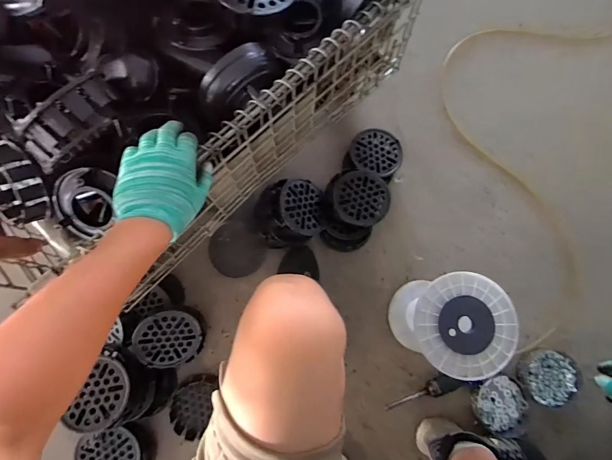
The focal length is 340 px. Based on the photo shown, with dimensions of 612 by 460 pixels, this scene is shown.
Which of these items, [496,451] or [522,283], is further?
[522,283]

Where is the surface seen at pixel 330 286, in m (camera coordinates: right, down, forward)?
(0.059, 0.137, 0.834)

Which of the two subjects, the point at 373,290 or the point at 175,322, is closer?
the point at 175,322

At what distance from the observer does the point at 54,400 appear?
0.294m

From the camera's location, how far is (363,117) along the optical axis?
3.110 ft

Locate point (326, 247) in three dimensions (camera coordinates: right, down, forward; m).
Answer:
(0.051, 0.044, 0.849)

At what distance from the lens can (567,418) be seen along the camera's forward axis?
78.9 centimetres

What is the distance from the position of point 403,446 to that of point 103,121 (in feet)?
2.885

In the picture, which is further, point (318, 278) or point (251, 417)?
point (318, 278)

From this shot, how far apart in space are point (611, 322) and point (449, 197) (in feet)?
2.100

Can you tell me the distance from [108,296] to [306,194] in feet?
1.671

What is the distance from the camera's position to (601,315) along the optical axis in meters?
1.028

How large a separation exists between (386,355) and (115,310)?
25.48 inches

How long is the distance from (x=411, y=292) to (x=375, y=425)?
311 millimetres

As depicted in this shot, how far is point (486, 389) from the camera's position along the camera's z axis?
81.4 centimetres

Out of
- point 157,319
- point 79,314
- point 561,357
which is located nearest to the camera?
point 79,314

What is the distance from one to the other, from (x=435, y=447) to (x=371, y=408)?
14.7cm

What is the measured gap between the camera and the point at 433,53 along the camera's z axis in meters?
0.954

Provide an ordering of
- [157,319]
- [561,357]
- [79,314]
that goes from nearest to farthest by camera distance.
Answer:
[79,314] → [157,319] → [561,357]

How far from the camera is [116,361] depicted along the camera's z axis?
671 mm

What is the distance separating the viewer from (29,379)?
0.276 metres

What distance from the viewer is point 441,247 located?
886mm

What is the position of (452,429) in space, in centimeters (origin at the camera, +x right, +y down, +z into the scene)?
(31.8, 43.4, 74.6)
